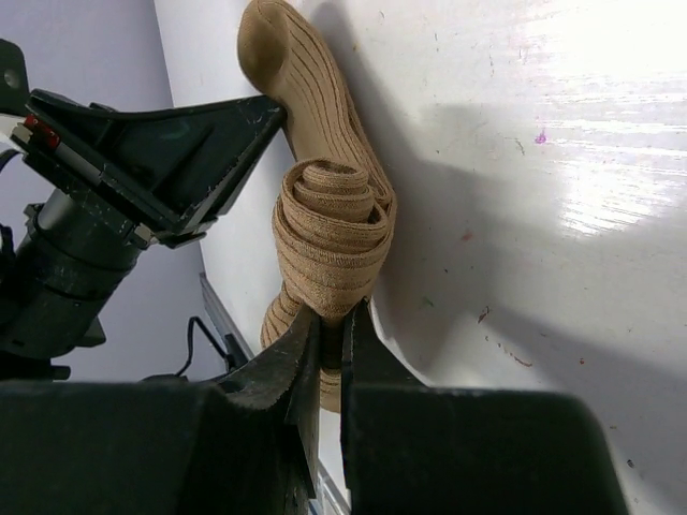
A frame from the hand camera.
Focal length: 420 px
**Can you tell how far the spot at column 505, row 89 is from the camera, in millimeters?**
114 millimeters.

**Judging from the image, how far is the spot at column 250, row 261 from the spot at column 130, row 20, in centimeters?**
44.5 centimeters.

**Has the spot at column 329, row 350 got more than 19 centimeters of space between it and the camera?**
No.

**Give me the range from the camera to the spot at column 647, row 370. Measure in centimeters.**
9.8 centimeters.

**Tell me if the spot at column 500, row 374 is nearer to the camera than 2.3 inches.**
No.

